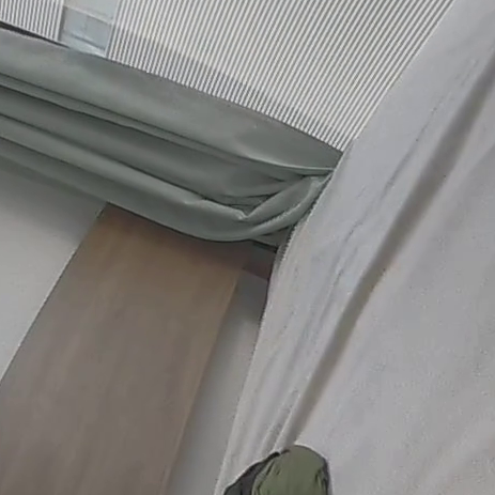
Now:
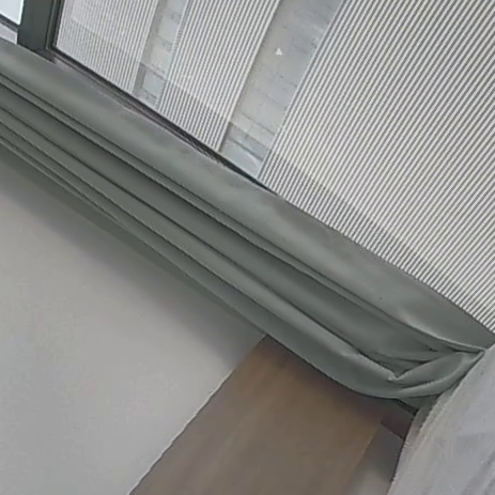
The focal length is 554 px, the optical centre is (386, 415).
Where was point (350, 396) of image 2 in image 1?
[204, 246]
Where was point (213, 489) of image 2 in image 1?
[78, 369]
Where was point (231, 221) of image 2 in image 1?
[42, 92]
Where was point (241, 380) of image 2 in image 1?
[87, 255]
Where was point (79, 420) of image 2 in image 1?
out of view
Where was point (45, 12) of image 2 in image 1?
out of view
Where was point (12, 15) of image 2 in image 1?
out of view
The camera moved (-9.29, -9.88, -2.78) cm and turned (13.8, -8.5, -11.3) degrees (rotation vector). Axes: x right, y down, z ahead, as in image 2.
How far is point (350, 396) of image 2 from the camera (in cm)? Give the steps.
Match in image 1: (204, 246)
Lens distortion: too large to triangulate
Depth by eye ≈ 148.6 cm
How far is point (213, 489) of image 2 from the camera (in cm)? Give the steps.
Match in image 1: (78, 369)
Lens distortion: too large to triangulate
Depth by eye ≈ 117.6 cm
